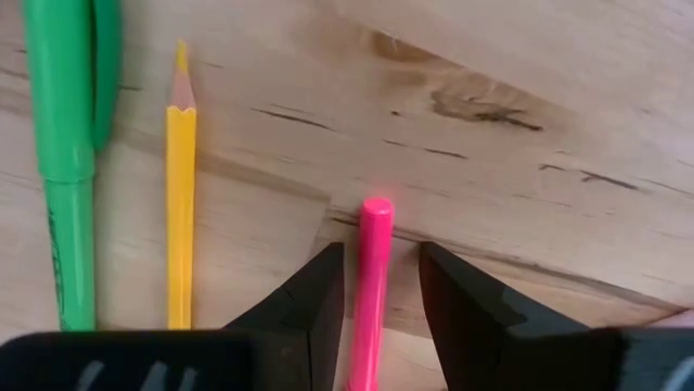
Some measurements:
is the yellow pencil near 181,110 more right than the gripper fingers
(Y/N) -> N.
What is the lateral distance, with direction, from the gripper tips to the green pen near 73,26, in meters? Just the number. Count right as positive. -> -0.07
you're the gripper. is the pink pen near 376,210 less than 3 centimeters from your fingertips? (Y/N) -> Y.
